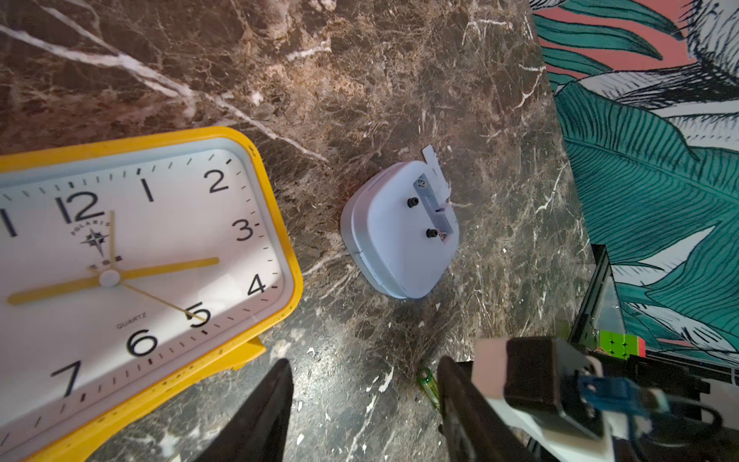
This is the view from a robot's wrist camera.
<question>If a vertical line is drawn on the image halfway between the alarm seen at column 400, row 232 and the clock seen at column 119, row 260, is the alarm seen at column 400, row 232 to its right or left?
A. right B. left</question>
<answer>A</answer>
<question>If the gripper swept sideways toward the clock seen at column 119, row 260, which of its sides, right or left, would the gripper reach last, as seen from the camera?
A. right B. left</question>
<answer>B</answer>
